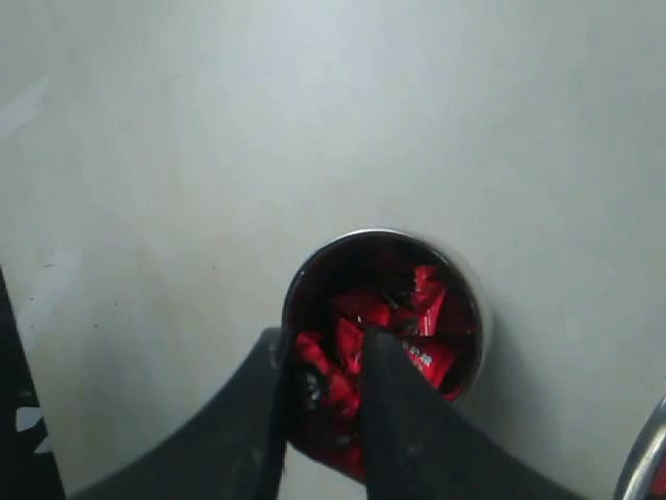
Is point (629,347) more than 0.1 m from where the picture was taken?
Yes.

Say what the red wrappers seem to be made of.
Shiny plastic or foil

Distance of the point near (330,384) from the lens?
Somewhere near 0.096 m.

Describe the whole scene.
A round container filled with shiny red wrapped items sits on a pale, slightly marked surface. Dark, blurry gripper fingers reach in from the bottom of the view. Part of another rounded rim with something red inside shows at the lower right edge.

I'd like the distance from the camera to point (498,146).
Looks like 0.242 m.

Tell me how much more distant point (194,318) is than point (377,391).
By about 0.197 m.

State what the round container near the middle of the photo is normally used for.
It is normally used for holding things, such as drinks or small items.

